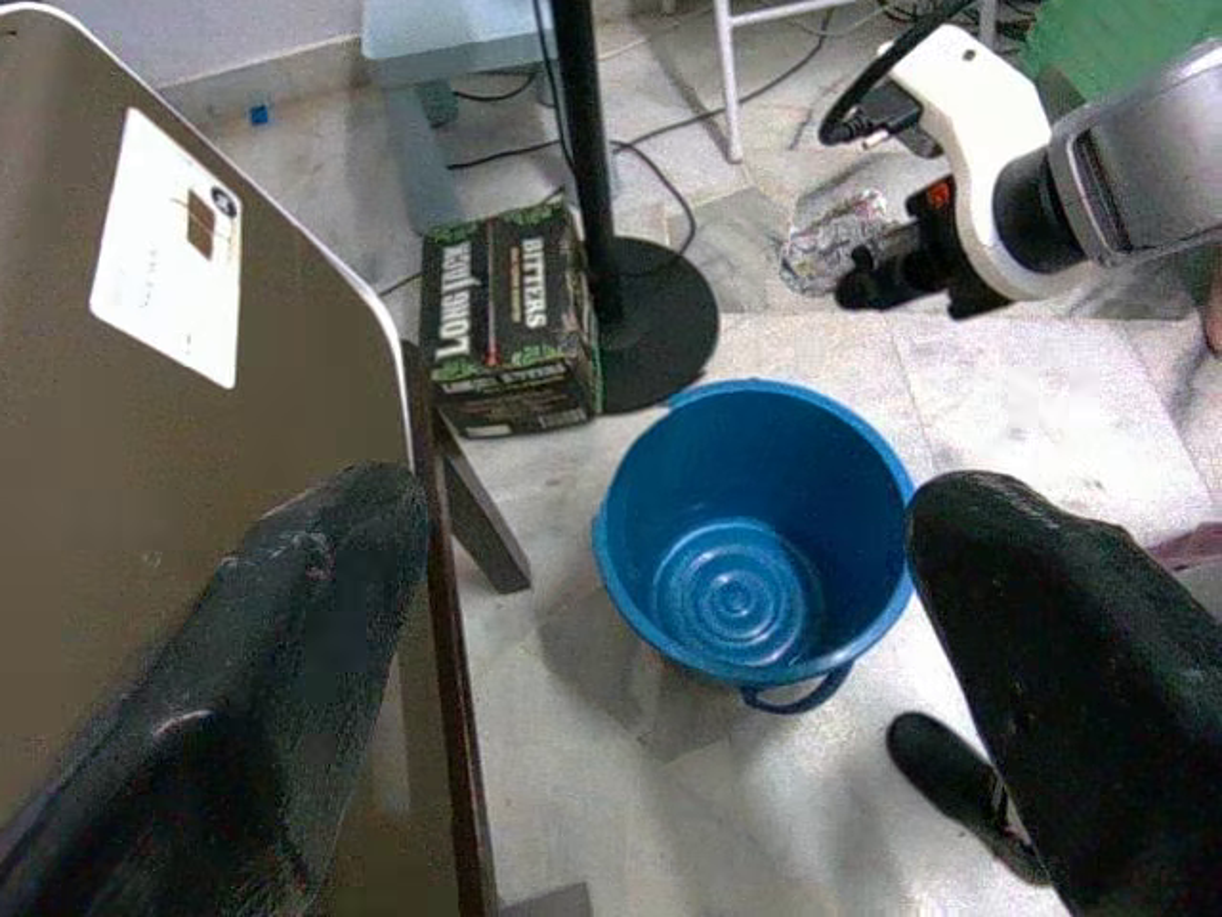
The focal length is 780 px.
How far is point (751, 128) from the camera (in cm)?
116.7
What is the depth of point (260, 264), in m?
0.291
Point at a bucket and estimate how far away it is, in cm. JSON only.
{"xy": [749, 526], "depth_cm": 86.7}
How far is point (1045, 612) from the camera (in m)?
0.074
